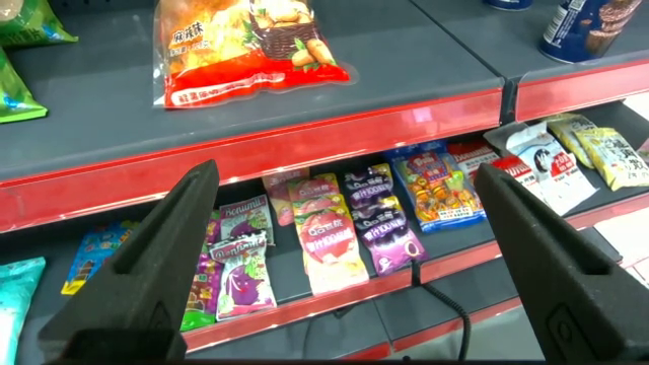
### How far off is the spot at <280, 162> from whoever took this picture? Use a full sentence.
The distance between the camera and the spot at <280, 162> comes out to 30.8 centimetres.

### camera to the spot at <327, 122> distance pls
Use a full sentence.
The estimated depth of the spot at <327, 122> from the camera is 30.6 centimetres.

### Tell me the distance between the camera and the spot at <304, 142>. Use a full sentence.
Seen from the camera, the spot at <304, 142> lies at a depth of 30.7 centimetres.

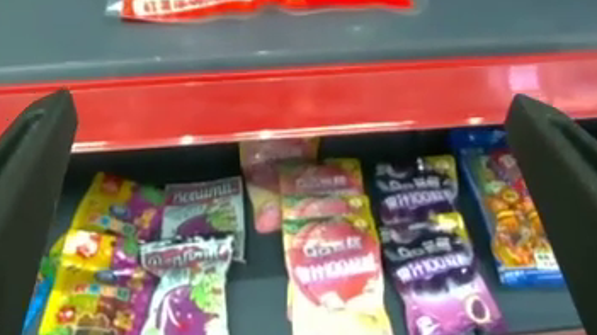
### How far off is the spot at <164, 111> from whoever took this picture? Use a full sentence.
The distance between the camera and the spot at <164, 111> comes out to 30.7 centimetres.

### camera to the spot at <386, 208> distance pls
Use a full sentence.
The estimated depth of the spot at <386, 208> from the camera is 76.0 centimetres.

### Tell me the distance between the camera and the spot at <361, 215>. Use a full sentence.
Seen from the camera, the spot at <361, 215> lies at a depth of 72.5 centimetres.

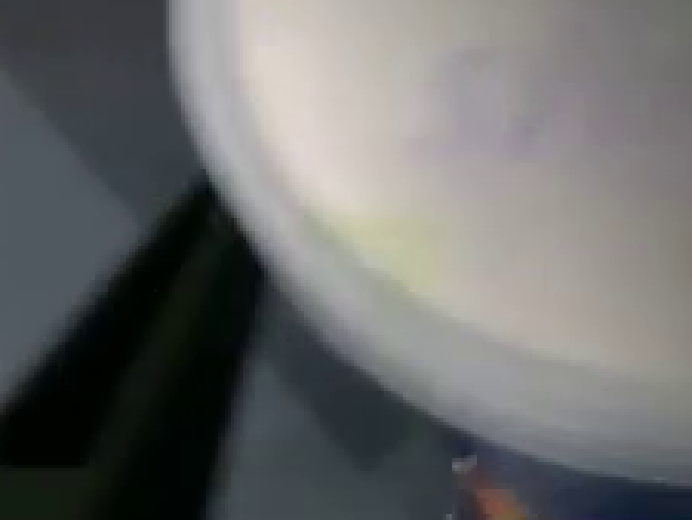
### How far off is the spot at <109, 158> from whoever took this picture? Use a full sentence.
The distance between the camera and the spot at <109, 158> comes out to 33.2 centimetres.

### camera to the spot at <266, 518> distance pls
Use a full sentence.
The estimated depth of the spot at <266, 518> from the camera is 26.8 centimetres.

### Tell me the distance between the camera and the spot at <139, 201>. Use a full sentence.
Seen from the camera, the spot at <139, 201> lies at a depth of 32.2 centimetres.

